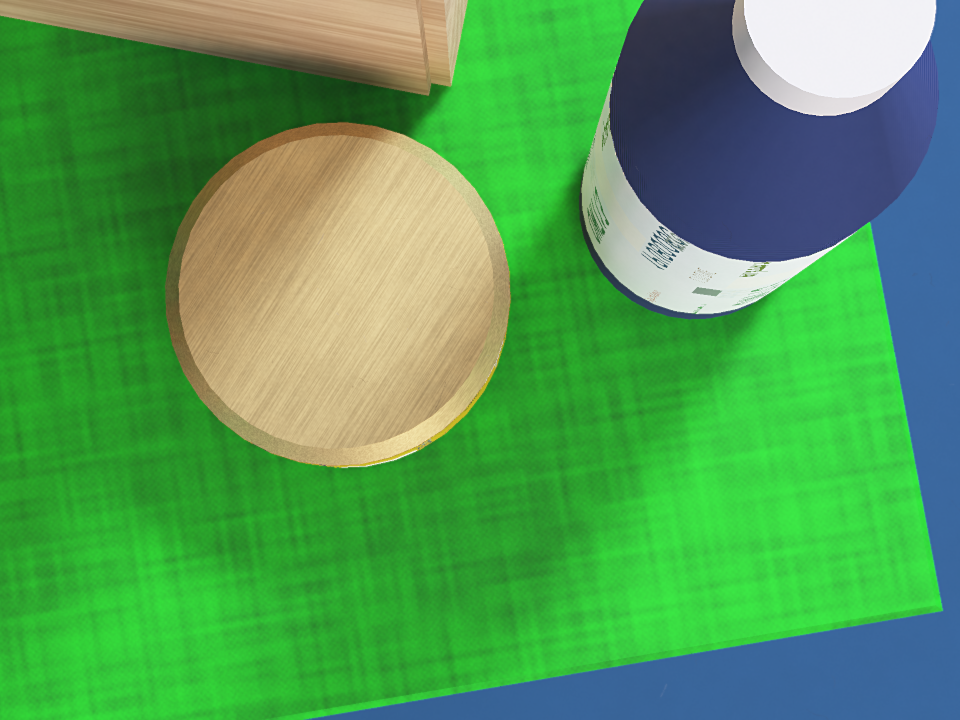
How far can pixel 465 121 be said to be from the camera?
467 mm

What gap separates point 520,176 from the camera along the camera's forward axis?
46.5cm

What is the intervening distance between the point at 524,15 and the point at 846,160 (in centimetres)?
17.9

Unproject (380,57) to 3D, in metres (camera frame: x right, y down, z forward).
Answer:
(-0.025, -0.075, 0.435)

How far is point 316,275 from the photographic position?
0.428 m

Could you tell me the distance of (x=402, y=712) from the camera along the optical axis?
1.175 meters

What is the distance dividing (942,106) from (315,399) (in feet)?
2.878

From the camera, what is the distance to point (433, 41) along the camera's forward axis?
423 mm

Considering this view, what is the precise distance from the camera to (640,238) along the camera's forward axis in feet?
1.243

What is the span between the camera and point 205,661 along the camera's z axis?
45.6cm

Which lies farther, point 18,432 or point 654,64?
point 18,432

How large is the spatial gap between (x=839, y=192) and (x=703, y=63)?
3.6 cm

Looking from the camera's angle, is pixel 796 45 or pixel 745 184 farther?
pixel 745 184

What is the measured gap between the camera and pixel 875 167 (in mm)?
315

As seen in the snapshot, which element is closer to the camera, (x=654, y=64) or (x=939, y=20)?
(x=654, y=64)

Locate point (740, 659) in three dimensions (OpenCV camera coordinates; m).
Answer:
(0.175, 0.201, 1.177)

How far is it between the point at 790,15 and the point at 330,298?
18.0 centimetres
